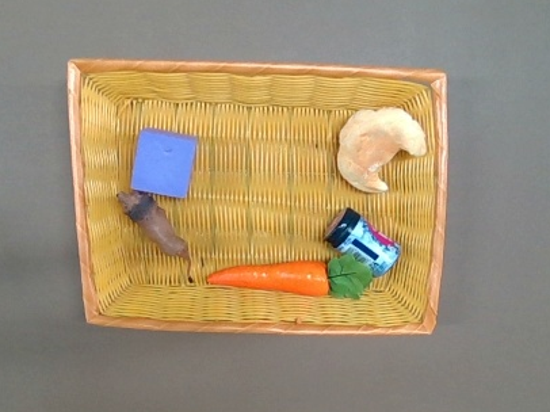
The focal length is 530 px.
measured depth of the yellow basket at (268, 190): 22.7 inches
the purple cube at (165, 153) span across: 2.3 inches
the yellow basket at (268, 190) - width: 14.7 inches
